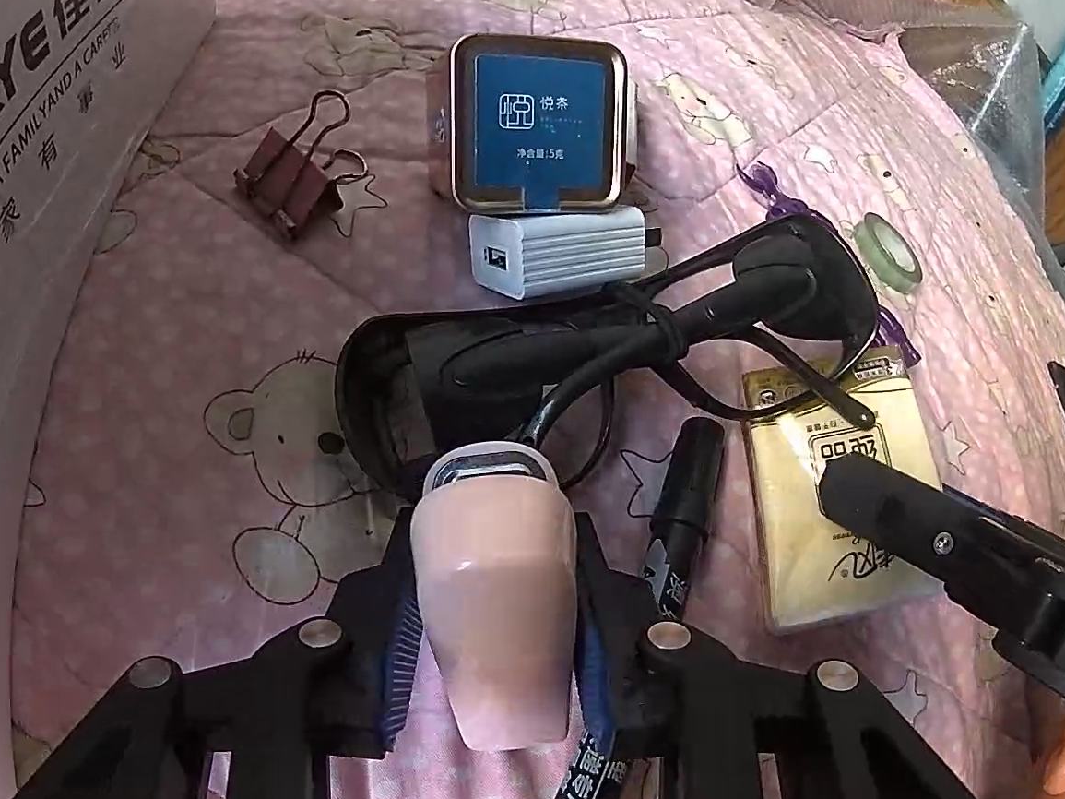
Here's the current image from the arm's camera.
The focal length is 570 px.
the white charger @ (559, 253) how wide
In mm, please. About 21 millimeters
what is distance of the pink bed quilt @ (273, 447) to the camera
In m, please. About 0.125 meters
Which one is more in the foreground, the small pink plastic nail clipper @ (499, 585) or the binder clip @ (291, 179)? The small pink plastic nail clipper
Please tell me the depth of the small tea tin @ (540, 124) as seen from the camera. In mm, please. About 132 millimeters
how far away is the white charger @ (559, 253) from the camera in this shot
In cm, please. About 14.7 centimeters
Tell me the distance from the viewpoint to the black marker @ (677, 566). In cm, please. About 12.7 centimeters
